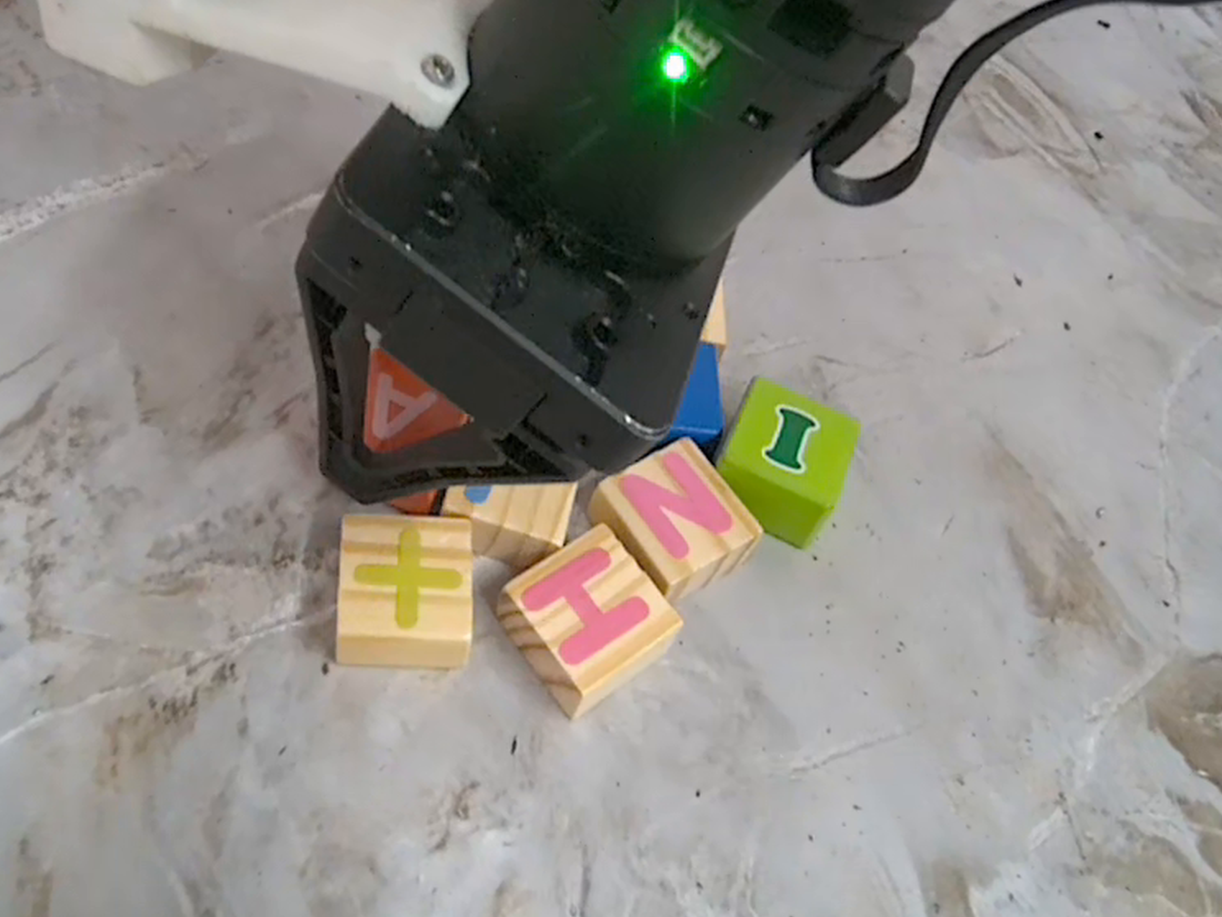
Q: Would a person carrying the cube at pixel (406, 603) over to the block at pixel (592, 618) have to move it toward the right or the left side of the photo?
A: right
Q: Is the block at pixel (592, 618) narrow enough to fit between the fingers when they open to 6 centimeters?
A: Yes.
